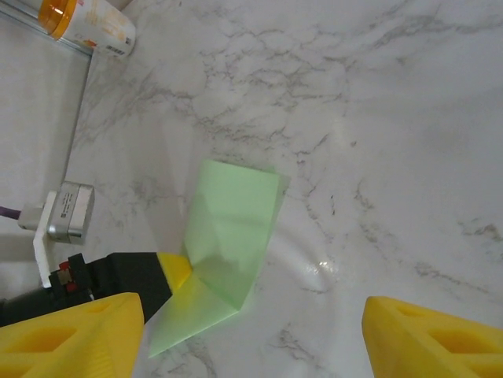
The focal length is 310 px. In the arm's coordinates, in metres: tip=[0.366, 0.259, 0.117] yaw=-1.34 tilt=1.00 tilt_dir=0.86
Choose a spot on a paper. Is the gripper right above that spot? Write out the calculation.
Paper: at (236, 202)
Where the gripper would land: (384, 304)
Gap right in the image ≈ -0.108 m
Gap up in the image ≈ 0.077 m
Image right, in the arm's axes = (cos(yaw), sin(yaw)) = (cos(-1.34), sin(-1.34)) = (0.229, -0.973)
Image up, in the arm's axes = (-sin(yaw), cos(yaw)) = (0.973, 0.229)
Move = gap right * image right + gap up * image up = -0.108 * (0.229, -0.973) + 0.077 * (0.973, 0.229) = (0.050, 0.123) m
Target = tip + move = (0.366, 0.259) + (0.050, 0.123) = (0.416, 0.382) m
Length of the move = sqrt(0.050^2 + 0.123^2) = 0.133 m
Lined up (within 0.02 m)? 0.133 >= 0.02, so no
